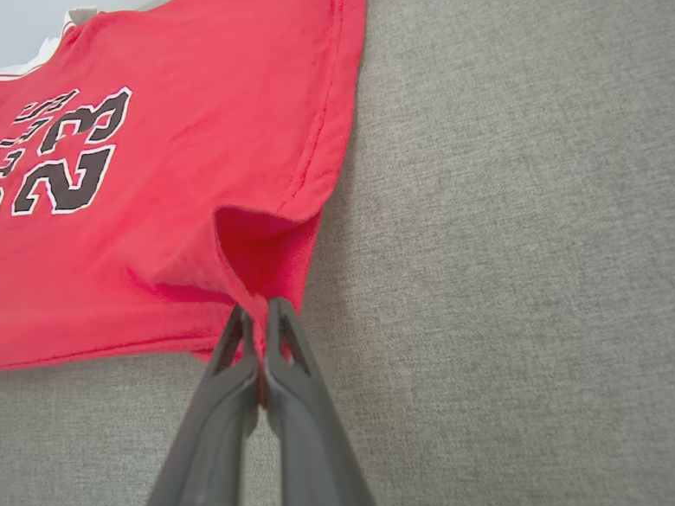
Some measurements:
Operator: Could you estimate how far the surface at (x=45, y=70) is from the camera? I need it in centimetres. Format: JSON
Robot: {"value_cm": 35.5}
Operator: Depth to the surface at (x=208, y=35), please. I need it in centimetres. Format: JSON
Robot: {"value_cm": 26.8}
Operator: What's the depth of the surface at (x=331, y=219) in this frame? I need it in centimetres. Format: JSON
Robot: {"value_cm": 17.7}
Operator: What's the camera's distance to the surface at (x=287, y=153)? I need it in centimetres. Format: JSON
Robot: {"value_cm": 19.6}
Operator: dist the surface at (x=287, y=153) to the surface at (x=331, y=219)? I need it in centimetres. Format: JSON
Robot: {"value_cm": 4.2}
Operator: Need depth of the surface at (x=398, y=171) from the camera. I need it in centimetres. Format: JSON
Robot: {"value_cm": 17.9}
Operator: How far is the surface at (x=342, y=248) from where the picture was taken? I need it in centimetres. Format: JSON
Robot: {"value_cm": 16.9}
